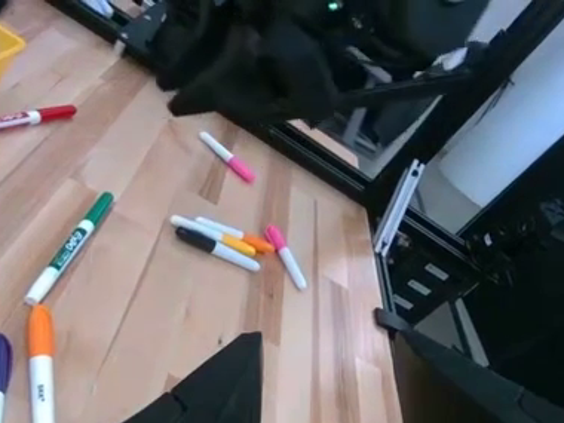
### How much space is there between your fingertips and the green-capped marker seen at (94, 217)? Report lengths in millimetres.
roughly 323 millimetres

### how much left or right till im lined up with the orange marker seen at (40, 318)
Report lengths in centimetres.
16.4 centimetres to the left or so.

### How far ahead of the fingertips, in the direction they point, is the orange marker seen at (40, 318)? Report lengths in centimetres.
17.0 centimetres or so.

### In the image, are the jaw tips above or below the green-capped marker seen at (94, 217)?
The jaw tips appear below the green-capped marker seen at (94, 217) in the image.

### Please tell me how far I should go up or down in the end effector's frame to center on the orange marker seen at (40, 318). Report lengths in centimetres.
The gripper's vertical error to the orange marker seen at (40, 318), expressed in its own frame, is 7.2 centimetres down.

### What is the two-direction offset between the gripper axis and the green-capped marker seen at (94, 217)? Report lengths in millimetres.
It's 166 millimetres to the left and 34 millimetres down.

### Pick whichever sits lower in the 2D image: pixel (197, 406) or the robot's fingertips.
Pixel (197, 406) is lower in the 2D image.

